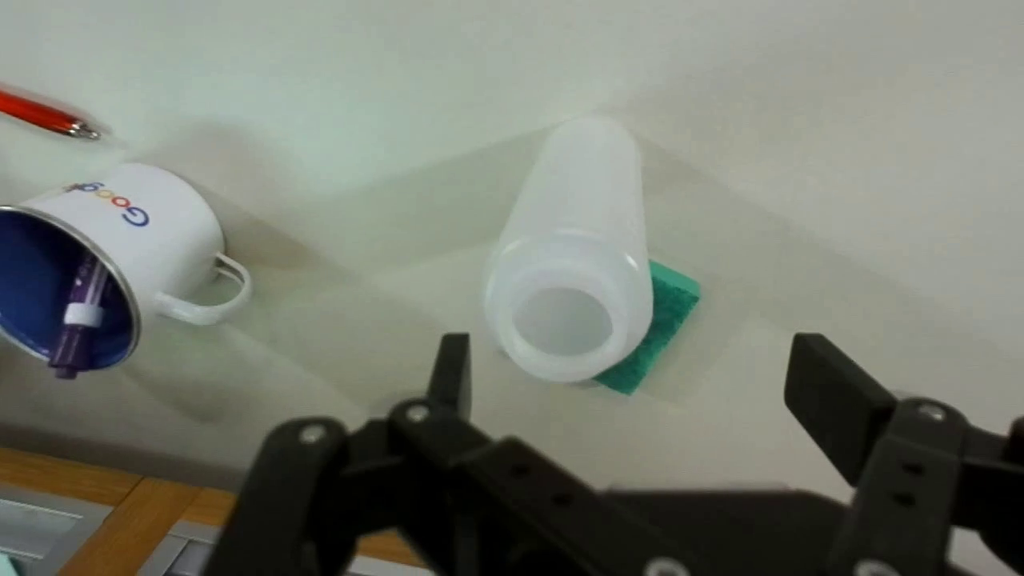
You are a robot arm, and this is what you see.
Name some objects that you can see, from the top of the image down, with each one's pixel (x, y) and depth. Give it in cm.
- red pen: [48, 118], 33.9 cm
- white mug: [158, 240], 32.0 cm
- green sponge: [675, 294], 33.2 cm
- white plastic bottle: [568, 295], 17.8 cm
- purple marker: [71, 355], 31.5 cm

